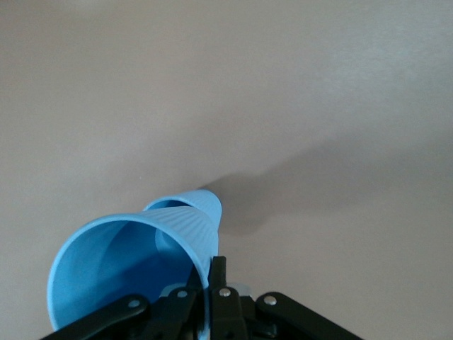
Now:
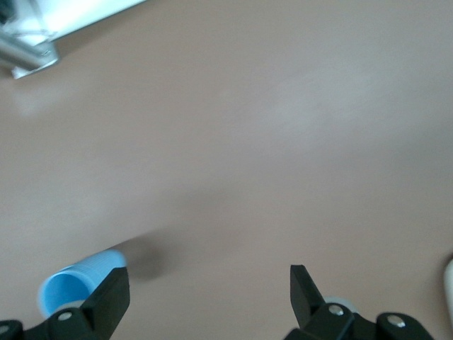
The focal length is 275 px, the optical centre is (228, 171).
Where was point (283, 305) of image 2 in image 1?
out of view
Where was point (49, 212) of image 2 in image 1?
[126, 143]
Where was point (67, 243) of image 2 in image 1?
[150, 185]
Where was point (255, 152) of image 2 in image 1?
[437, 29]
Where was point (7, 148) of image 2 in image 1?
[71, 61]
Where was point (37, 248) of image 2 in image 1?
[113, 193]
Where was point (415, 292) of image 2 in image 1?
out of view
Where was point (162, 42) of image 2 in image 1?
out of view
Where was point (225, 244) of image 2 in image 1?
[380, 181]
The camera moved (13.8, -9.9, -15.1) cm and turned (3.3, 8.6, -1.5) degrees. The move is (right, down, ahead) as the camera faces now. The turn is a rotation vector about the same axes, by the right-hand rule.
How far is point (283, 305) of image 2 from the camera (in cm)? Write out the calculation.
In image 1: out of view, so can't triangulate
Estimated depth ~ 50.8 cm
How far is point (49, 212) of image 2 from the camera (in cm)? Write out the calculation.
In image 1: (126, 143)
Lens distortion: small
With the camera's turn undone = (126, 143) rotated by (-3.3, -8.6, 1.5) degrees = (77, 154)
Parallax in y = 154 - 212 = -58 px
Pixels from centre = 154 - 171 = -17 px
Depth = (focal length * move down - pixels from centre * move ahead) / parallax = (275 * (-9.9) - (-17) * (-15.1)) / (-58) = (-2722.5 - 256.7) / (-58) = -2979.2 / (-58) = 51.4 cm
